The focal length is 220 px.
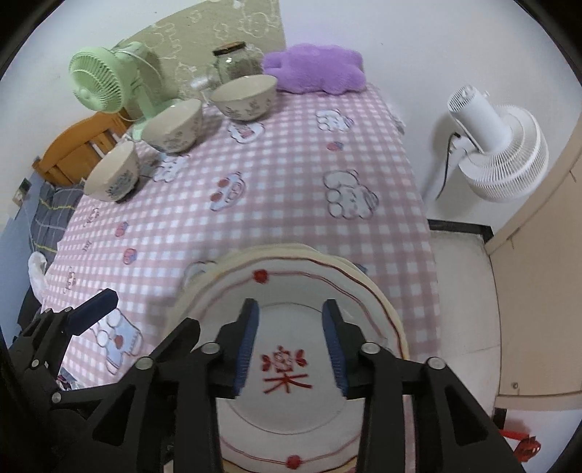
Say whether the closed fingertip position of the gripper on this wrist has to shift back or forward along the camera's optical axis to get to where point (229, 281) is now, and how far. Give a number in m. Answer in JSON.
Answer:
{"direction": "forward", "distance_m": 0.045}

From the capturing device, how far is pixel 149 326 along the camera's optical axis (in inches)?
8.47

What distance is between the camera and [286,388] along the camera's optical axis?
0.504ft

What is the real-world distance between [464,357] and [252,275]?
1099mm

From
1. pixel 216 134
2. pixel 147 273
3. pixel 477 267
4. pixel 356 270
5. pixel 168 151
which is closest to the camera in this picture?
pixel 356 270

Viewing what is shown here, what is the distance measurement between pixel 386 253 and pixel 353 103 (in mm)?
324

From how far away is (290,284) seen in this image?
175 mm

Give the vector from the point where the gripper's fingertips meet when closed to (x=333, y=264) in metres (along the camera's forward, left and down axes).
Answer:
(0.040, -0.033, -0.025)

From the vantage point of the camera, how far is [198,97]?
0.410 meters

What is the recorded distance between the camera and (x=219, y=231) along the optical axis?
260mm

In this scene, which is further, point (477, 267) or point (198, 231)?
point (477, 267)

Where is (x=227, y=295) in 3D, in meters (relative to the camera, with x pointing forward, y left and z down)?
(0.172, 0.050, 0.037)

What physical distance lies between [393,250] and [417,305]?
6.4 cm

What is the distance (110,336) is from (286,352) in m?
0.245

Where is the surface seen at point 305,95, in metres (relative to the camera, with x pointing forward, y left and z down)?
(0.392, -0.034, -0.324)

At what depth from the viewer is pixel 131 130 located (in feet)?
1.549

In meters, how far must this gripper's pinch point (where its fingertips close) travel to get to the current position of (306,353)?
0.059

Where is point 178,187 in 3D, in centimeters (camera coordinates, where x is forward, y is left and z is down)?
(30.7, 17.2, -9.6)

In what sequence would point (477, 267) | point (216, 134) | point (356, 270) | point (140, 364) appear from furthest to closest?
point (477, 267) > point (216, 134) > point (356, 270) > point (140, 364)

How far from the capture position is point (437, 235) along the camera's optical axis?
981 mm

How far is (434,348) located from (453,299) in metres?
0.933

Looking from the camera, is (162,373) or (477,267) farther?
(477,267)

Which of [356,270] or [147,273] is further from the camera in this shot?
[147,273]

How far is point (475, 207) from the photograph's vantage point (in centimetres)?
76.1

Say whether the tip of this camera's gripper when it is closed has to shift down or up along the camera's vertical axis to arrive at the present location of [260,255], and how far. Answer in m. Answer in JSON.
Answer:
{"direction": "up", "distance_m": 0.032}

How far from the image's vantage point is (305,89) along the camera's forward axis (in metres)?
0.385

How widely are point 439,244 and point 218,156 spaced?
109.6 centimetres
